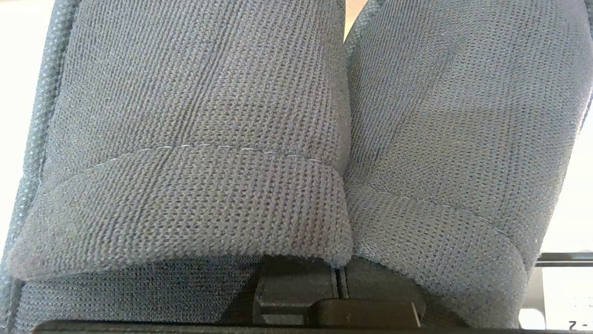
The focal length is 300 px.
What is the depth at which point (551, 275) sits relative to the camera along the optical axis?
1.164 feet
